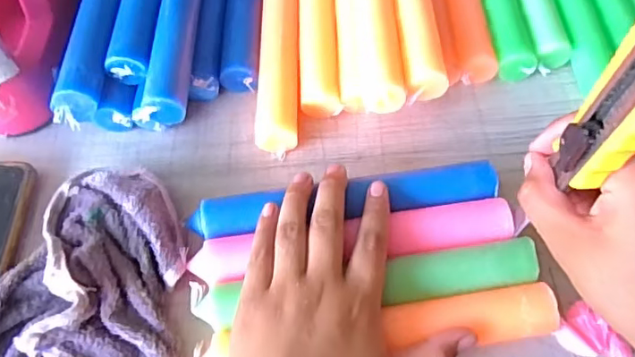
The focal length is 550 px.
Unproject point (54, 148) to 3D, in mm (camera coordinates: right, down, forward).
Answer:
(-192, -22, 407)

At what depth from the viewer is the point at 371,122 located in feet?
1.319

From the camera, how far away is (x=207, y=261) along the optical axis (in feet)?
1.088

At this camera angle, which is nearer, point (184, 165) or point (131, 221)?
point (131, 221)

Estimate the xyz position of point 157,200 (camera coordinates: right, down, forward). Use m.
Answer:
(-0.100, 0.014, 0.349)

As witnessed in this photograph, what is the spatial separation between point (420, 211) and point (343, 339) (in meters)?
0.103

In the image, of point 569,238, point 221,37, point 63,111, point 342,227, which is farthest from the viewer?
point 221,37

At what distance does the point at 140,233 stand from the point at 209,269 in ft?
0.154

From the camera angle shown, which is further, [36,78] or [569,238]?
[36,78]

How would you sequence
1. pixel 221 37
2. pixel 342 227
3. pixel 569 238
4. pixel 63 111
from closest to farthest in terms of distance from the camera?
1. pixel 569 238
2. pixel 342 227
3. pixel 63 111
4. pixel 221 37

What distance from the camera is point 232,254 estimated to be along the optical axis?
1.091 ft

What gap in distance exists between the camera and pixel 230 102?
415 millimetres

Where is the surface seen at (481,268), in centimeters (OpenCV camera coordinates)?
(9.6, 5.2, 31.6)

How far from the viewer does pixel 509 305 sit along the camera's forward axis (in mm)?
307

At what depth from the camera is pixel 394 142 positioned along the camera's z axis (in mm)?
394

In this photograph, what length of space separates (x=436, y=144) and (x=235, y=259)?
165 mm

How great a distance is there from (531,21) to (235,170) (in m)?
0.253

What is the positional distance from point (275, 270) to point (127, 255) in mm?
96

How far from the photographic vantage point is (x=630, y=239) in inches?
8.94

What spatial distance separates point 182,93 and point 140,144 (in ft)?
0.185

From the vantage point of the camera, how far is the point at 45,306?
334 mm

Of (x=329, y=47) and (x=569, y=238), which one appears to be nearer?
(x=569, y=238)

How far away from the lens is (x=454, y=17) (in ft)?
1.377
